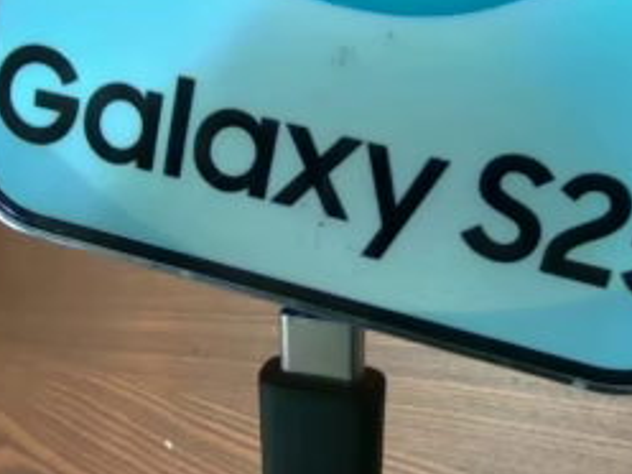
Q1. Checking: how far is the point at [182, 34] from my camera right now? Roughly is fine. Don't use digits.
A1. Eighty-three millimetres

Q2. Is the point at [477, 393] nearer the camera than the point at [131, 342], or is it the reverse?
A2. The point at [477, 393]

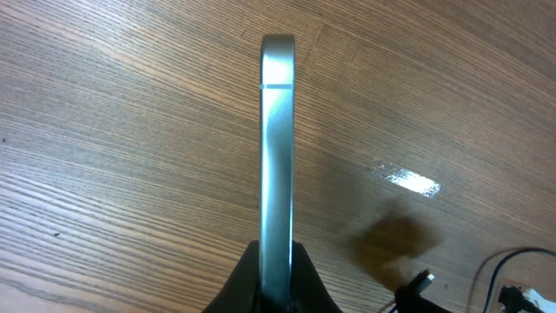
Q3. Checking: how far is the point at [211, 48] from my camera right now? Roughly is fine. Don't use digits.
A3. Two hundred thirty-six millimetres

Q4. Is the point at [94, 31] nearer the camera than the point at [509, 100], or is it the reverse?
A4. The point at [94, 31]

